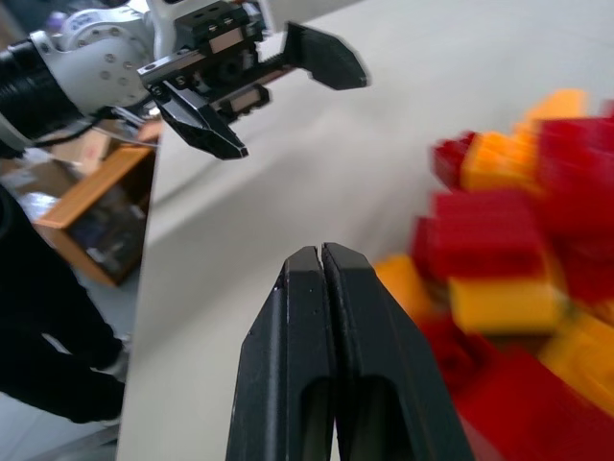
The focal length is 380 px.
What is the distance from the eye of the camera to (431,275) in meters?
0.167

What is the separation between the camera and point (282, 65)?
0.243 metres

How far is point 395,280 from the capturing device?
162 mm

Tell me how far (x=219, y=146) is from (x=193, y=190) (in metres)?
0.150

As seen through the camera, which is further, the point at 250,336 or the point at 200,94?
the point at 200,94

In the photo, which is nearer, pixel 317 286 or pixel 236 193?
pixel 317 286

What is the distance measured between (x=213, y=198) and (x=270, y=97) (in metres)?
0.098

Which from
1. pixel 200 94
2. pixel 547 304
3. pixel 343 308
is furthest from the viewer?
pixel 200 94

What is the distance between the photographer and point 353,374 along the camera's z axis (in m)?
0.059

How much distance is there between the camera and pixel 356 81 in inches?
8.67

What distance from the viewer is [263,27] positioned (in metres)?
0.224

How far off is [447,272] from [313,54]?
6.44 inches

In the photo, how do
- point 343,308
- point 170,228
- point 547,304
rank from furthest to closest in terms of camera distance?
point 170,228, point 547,304, point 343,308

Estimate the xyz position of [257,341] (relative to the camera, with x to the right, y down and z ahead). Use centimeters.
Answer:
(-0.8, 2.0, 6.7)

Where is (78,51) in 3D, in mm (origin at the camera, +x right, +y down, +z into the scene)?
(-148, -118, 248)

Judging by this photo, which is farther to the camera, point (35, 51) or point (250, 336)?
point (35, 51)

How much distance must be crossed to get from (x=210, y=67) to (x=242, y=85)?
0.87 inches

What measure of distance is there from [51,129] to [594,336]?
327 mm

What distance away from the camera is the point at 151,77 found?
0.648ft

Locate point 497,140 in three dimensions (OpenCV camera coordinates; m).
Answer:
(0.097, -0.044, 0.186)

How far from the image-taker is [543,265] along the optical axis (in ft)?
0.428

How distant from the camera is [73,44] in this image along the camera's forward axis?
0.809ft

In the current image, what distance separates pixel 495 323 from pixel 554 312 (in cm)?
2.0
